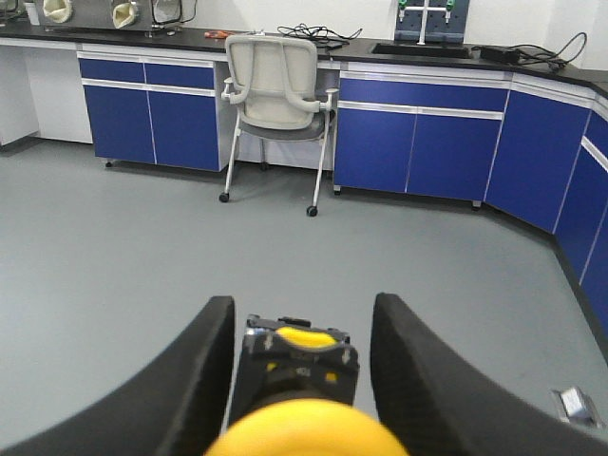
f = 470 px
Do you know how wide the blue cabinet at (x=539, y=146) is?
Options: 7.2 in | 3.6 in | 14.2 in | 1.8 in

14.2 in

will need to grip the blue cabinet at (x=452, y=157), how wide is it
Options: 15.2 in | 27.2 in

15.2 in

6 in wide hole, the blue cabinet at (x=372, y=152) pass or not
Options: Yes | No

No

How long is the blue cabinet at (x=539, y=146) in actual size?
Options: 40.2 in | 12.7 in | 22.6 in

22.6 in

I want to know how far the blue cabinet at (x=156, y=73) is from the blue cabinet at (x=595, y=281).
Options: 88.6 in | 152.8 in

88.6 in

